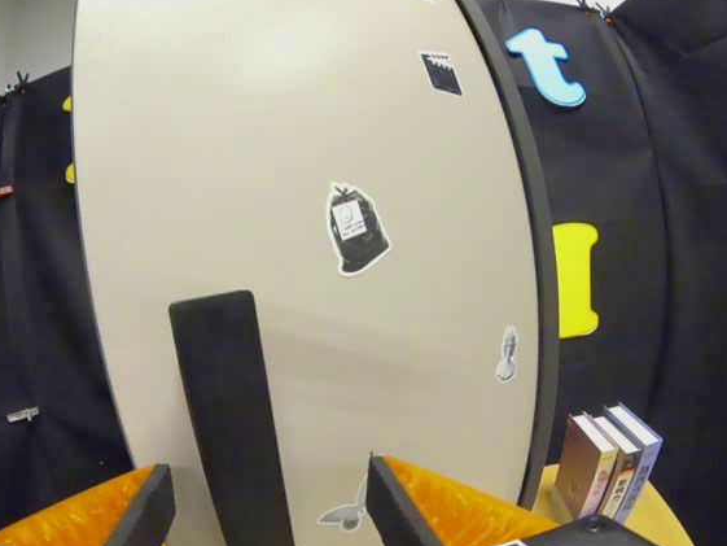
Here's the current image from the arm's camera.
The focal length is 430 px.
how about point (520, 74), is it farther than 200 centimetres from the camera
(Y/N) N
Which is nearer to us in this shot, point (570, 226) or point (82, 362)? point (82, 362)
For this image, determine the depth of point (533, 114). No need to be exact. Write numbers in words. one hundred one centimetres
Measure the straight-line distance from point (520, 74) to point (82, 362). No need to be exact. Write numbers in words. one hundred forty-one centimetres
